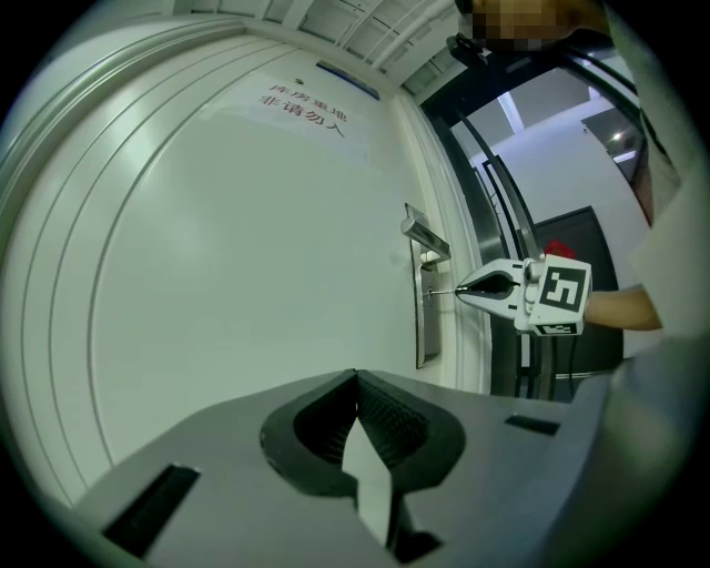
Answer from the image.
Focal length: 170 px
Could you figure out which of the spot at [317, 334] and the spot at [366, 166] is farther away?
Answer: spot at [366, 166]
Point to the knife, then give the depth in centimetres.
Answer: No knife in this image.
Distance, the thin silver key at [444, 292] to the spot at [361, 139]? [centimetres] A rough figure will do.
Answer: 40
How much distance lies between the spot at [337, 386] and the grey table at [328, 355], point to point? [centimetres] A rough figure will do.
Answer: No grey table in view.
